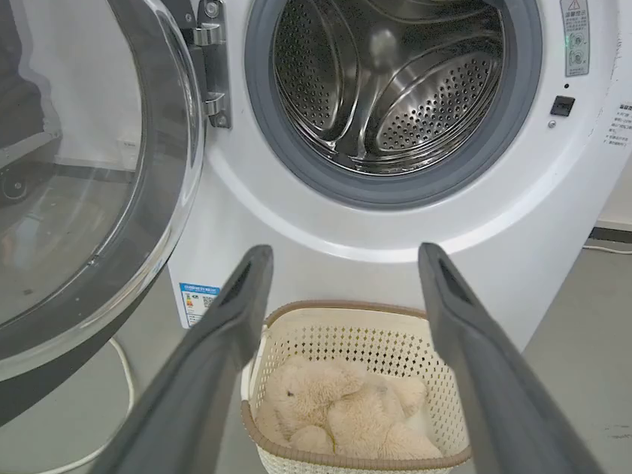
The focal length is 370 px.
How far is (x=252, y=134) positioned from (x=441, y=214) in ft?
0.890

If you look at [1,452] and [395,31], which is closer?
[1,452]

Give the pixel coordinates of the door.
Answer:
(20, 191)

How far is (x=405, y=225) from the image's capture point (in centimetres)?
51.2

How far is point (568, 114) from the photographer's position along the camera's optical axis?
0.407 m

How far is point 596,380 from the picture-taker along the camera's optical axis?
633 mm

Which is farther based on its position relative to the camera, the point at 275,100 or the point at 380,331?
the point at 380,331

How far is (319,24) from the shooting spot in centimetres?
69.5

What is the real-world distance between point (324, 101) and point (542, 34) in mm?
455

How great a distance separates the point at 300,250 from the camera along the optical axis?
54.0 cm

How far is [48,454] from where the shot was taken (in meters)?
0.514

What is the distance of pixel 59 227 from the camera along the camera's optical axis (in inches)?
13.26

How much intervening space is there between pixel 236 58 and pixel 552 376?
74.8 centimetres

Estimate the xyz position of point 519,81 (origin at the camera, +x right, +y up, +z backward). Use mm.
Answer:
(231, 179, -398)

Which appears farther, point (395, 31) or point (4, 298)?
point (395, 31)

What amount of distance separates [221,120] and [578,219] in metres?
0.484

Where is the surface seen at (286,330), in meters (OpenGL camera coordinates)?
(-0.044, -0.141, -0.561)

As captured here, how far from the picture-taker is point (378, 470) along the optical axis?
394 mm
